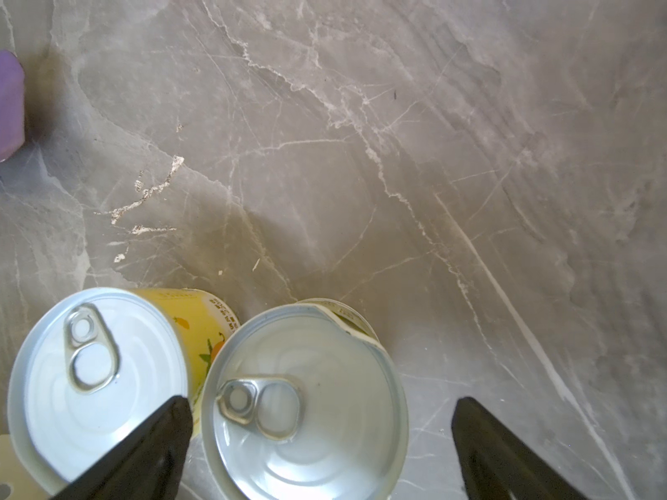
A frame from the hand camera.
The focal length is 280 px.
**Question:** What is the distance between the camera and the spot at pixel (573, 103)?
**Answer:** Roughly 7.0 inches.

**Question:** Is the spot at pixel (492, 466) farther from the camera than the spot at pixel (553, 73)? Yes or no?
**Answer:** No.

**Question:** Estimate how far the spot at pixel (91, 375) lies from the spot at pixel (553, 73) in the physical scene.
**Answer:** Roughly 11.2 inches.

